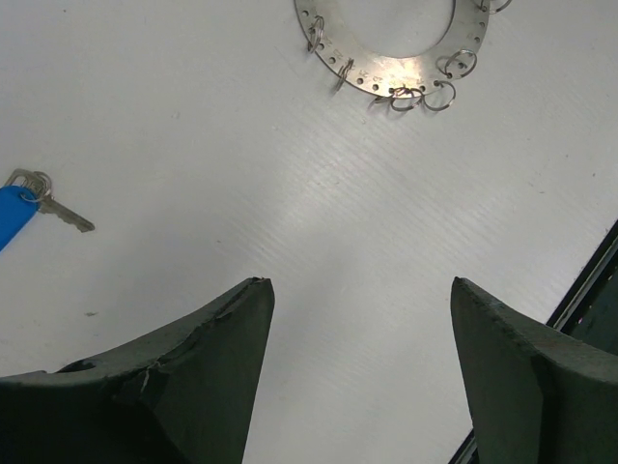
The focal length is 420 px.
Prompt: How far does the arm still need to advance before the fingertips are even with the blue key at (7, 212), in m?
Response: 0.082 m

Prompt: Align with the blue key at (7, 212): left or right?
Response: left

